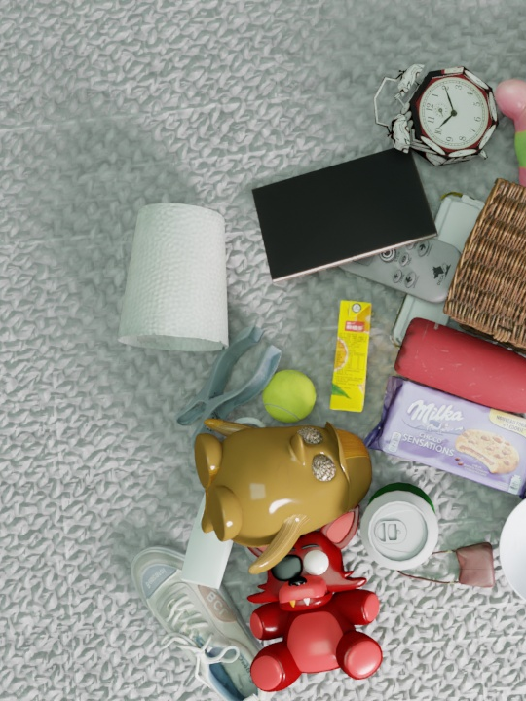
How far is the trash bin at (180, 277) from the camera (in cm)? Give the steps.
Edge pixels: (173, 203), (173, 351)
Actual size across the line of sight ~ 18.1 cm
Size in the image = 351 - 203 = 148 px
Focal length ~ 890 px
Depth = focal length * actual size / size in the image = 890 * 18.1 / 148 = 108.8 cm
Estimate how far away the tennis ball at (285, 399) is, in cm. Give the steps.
Edge pixels: (261, 396), (316, 396)
Actual size across the line of sight ~ 6.8 cm
Size in the image = 316 - 261 = 55 px
Depth = focal length * actual size / size in the image = 890 * 6.8 / 55 = 110.0 cm
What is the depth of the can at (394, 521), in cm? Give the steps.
Edge pixels: (399, 482), (399, 571)
Actual size across the line of sight ~ 10.4 cm
Size in the image = 571 - 482 = 89 px
Depth = focal length * actual size / size in the image = 890 * 10.4 / 89 = 104.0 cm
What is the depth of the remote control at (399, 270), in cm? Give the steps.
Edge pixels: (344, 263), (445, 300)
Actual size across the line of sight ~ 13.2 cm
Size in the image = sqrt((445 - 344)**2 + (300 - 263)**2) = 108 px
Depth = focal length * actual size / size in the image = 890 * 13.2 / 108 = 108.8 cm
